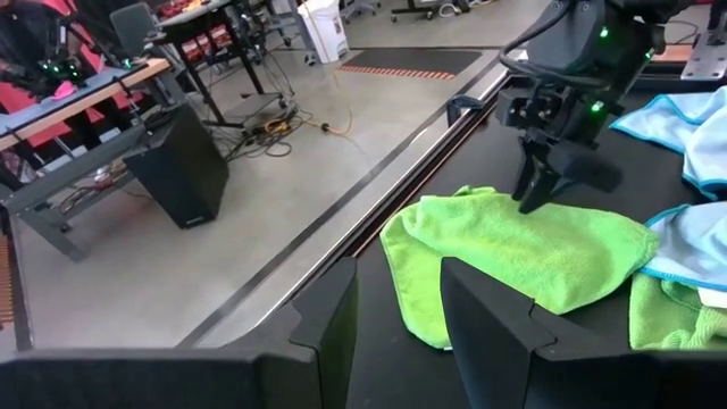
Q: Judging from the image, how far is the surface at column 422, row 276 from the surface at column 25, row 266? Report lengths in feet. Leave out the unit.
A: 11
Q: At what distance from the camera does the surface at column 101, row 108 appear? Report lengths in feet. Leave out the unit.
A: 10
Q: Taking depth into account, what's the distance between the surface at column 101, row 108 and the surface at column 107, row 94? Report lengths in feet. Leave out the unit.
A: 4
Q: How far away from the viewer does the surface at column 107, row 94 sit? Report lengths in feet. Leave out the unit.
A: 7
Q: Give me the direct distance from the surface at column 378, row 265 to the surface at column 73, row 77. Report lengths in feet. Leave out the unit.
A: 9
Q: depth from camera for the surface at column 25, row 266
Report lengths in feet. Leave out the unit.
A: 9
